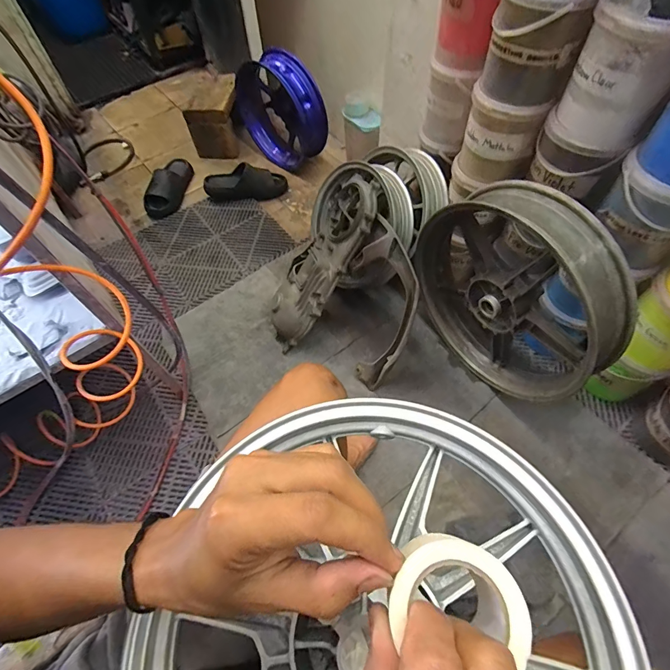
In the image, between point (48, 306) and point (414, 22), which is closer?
point (48, 306)

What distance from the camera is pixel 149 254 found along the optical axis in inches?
49.77

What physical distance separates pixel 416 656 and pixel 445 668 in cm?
1.0

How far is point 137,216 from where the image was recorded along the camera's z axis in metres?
1.385

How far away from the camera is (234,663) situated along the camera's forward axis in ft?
1.212

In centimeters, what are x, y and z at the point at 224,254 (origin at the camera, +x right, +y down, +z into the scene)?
(-35.7, -25.9, 125.0)

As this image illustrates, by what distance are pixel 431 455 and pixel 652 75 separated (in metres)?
0.655

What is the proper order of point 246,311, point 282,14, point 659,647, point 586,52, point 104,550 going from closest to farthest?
point 104,550 → point 586,52 → point 659,647 → point 246,311 → point 282,14

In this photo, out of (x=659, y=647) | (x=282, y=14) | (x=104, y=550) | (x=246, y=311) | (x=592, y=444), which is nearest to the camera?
(x=104, y=550)

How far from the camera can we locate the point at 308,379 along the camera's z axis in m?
0.449

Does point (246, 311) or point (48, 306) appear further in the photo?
point (246, 311)

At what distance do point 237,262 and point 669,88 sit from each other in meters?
1.051

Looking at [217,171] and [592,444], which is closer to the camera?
[592,444]

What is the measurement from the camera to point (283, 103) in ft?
4.519

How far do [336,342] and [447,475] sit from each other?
422 mm

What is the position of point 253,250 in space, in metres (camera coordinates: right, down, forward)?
(-0.264, -0.275, 1.258)

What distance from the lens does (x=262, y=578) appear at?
181mm

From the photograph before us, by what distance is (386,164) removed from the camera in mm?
1046

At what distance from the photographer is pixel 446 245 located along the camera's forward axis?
37.80 inches

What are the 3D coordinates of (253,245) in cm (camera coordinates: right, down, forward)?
(-26.8, -29.2, 126.5)

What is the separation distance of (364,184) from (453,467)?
0.665 meters

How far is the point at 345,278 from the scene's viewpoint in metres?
1.093

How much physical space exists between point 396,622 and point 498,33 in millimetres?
848
